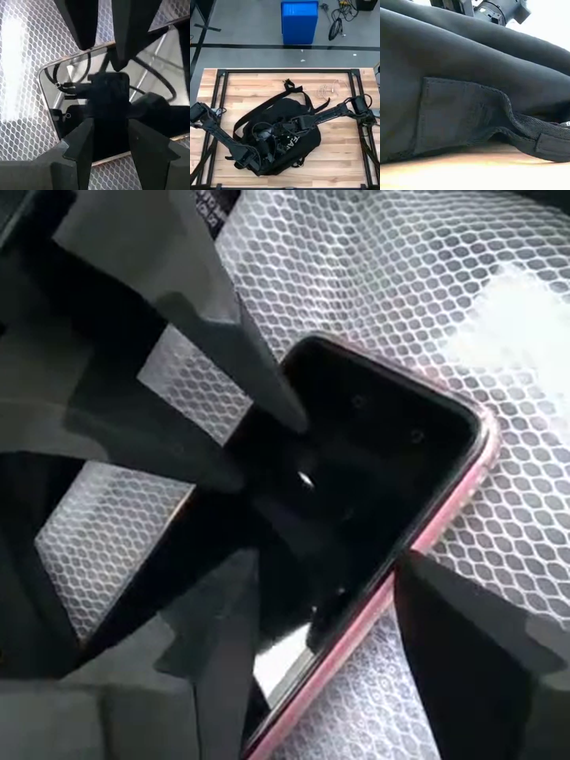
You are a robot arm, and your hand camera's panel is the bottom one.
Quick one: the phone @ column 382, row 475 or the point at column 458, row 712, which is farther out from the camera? I think the phone @ column 382, row 475.
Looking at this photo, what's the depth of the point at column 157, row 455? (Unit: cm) Estimated at 11.9 cm.
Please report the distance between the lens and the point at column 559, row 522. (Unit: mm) It's 106 mm away.
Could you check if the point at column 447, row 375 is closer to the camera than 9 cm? no
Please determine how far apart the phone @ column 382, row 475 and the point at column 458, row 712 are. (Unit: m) I'd say 0.056 m.
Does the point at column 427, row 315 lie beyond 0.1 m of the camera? yes
